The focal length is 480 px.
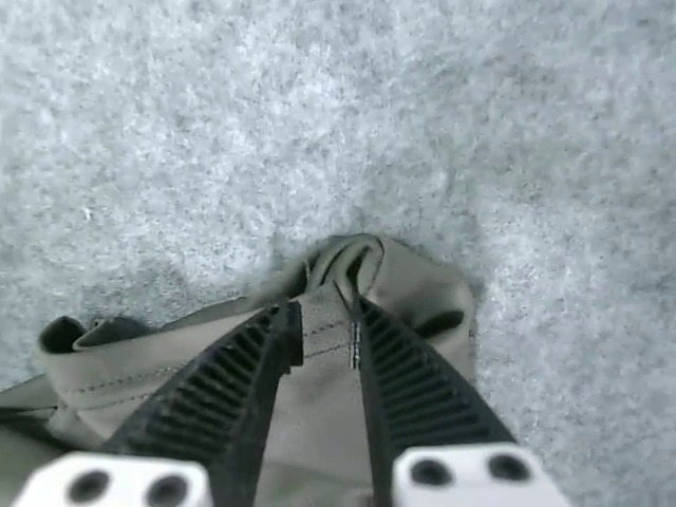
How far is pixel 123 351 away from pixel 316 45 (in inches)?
4.19

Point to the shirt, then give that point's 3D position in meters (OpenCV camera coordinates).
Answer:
[358,274], at (0.008, 0.008, 0.142)

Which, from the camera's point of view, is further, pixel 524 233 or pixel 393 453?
pixel 524 233

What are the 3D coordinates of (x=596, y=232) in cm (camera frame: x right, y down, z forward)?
(8.1, -0.4, 14.8)

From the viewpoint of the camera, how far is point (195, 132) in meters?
0.145

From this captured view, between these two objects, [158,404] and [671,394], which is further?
[671,394]

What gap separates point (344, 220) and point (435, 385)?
0.068 m

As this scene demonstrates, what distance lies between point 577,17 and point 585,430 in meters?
0.138

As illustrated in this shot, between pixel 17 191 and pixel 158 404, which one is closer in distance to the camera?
pixel 158 404

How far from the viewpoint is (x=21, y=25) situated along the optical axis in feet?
0.454

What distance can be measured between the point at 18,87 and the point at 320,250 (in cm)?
10.4

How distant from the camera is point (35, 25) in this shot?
0.138 meters

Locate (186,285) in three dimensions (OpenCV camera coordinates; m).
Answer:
(-0.050, 0.013, 0.164)

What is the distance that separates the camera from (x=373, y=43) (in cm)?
13.2

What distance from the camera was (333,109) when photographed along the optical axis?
140 mm

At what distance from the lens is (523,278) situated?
0.507ft

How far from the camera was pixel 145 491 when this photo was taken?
7.2 cm

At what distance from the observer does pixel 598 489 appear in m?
0.183
